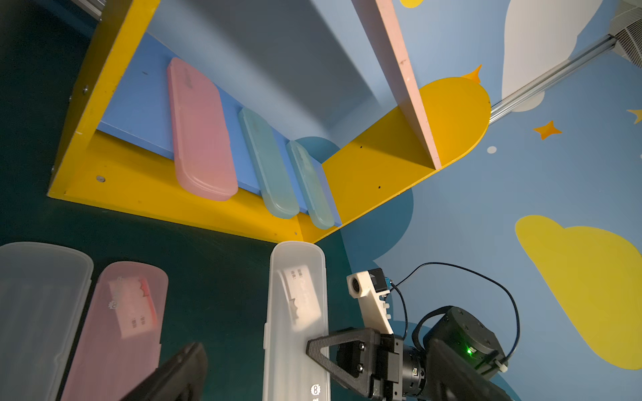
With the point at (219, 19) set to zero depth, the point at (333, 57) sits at 10.0 cm.
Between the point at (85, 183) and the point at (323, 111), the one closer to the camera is the point at (85, 183).
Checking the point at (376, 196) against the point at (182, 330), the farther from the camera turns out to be the point at (376, 196).
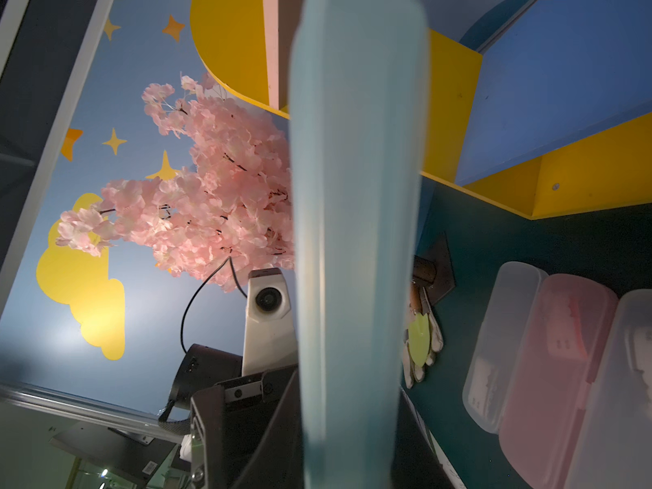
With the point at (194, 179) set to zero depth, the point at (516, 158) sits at -13.0 cm.
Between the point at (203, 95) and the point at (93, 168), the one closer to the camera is the point at (203, 95).
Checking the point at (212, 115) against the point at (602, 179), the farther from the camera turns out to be the point at (212, 115).
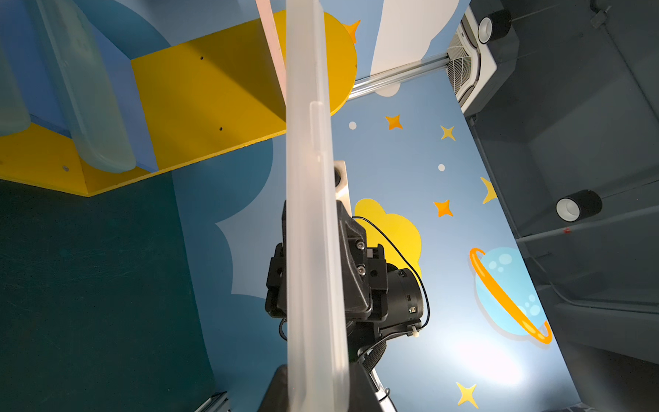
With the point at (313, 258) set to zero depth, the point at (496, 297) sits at 61.0 cm.
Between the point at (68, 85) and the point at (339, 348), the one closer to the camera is the point at (339, 348).
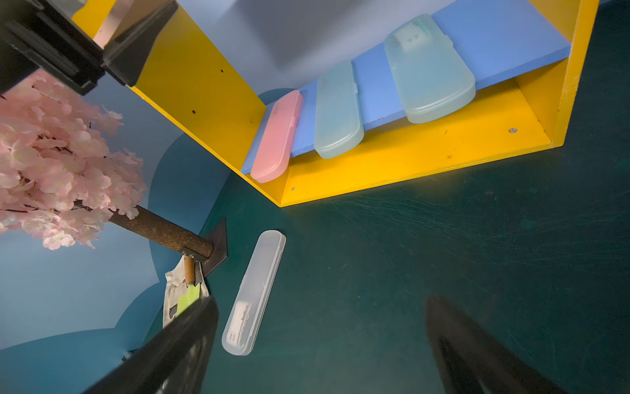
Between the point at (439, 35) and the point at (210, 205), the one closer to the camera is the point at (439, 35).
